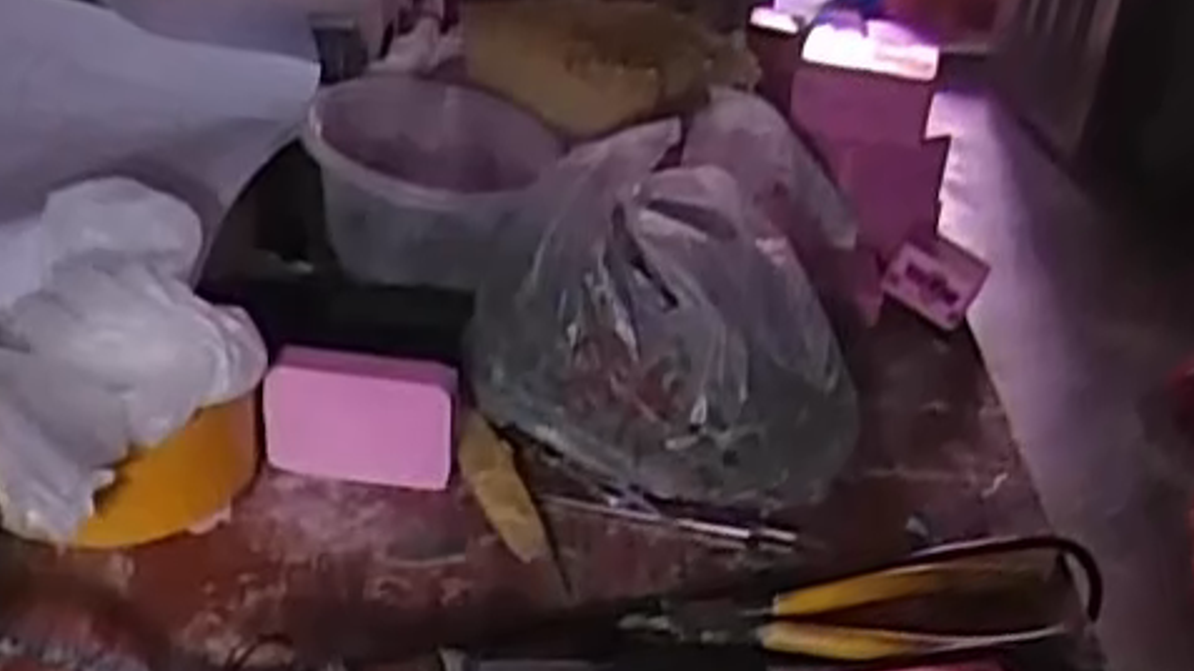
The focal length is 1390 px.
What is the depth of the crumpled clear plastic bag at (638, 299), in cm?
55.6
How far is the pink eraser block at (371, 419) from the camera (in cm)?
52.7
